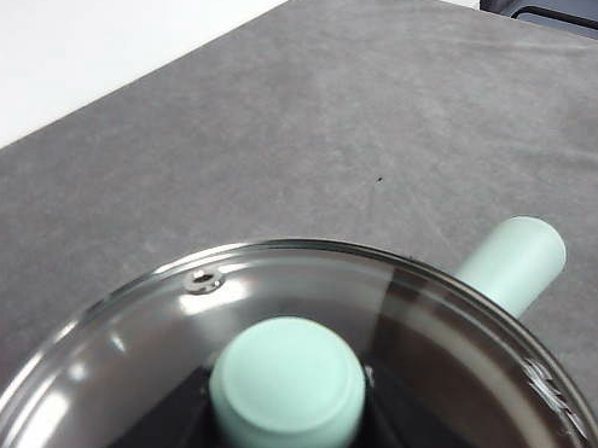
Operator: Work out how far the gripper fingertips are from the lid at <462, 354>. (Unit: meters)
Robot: Around 0.07 m.
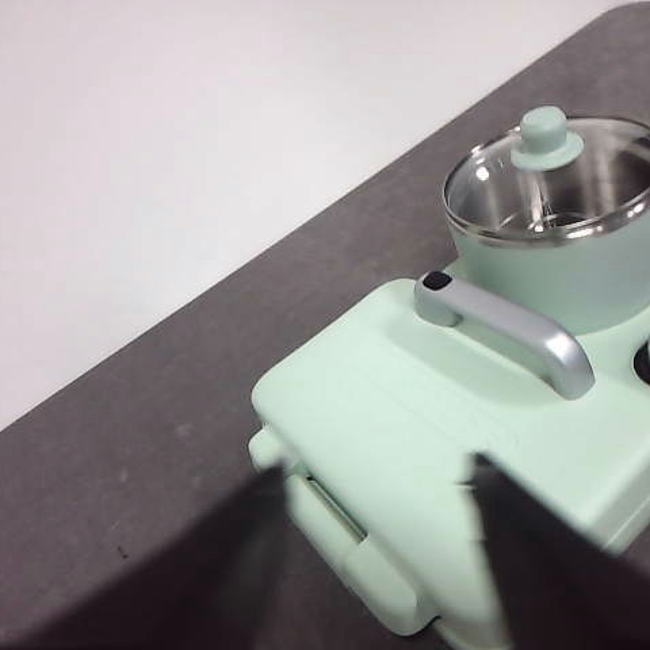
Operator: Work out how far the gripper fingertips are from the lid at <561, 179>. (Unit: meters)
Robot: Around 0.38 m.
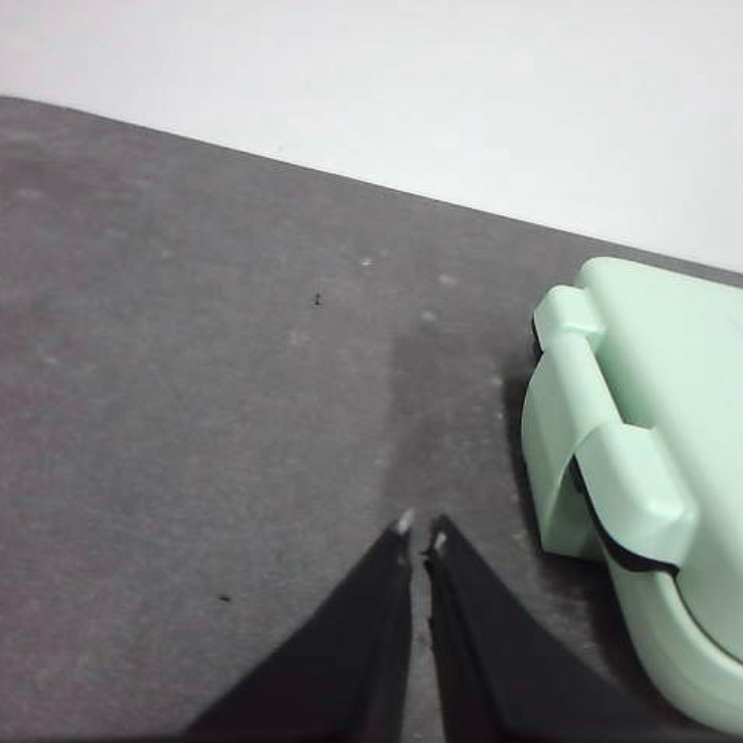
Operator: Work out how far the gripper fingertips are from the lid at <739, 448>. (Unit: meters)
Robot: Around 0.17 m.
